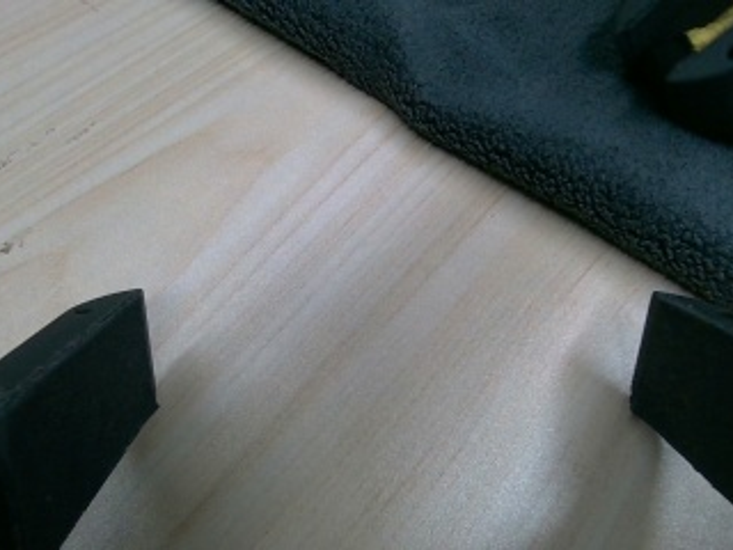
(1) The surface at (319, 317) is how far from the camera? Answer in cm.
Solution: About 10.4 centimeters
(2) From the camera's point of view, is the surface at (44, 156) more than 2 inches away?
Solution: Yes
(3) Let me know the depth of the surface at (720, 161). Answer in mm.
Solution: About 112 millimeters
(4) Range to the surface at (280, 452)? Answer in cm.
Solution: About 9.2 centimeters
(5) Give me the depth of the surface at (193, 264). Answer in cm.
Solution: About 10.9 centimeters
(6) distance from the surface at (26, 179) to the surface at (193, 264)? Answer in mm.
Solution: About 50 millimeters
